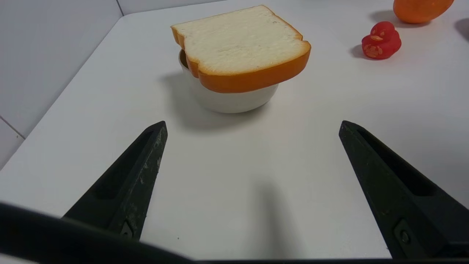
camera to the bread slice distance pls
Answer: roughly 19.9 centimetres
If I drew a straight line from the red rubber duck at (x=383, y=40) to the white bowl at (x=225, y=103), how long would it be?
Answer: roughly 21.5 centimetres
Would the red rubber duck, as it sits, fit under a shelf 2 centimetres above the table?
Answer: no
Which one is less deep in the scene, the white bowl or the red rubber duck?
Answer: the white bowl
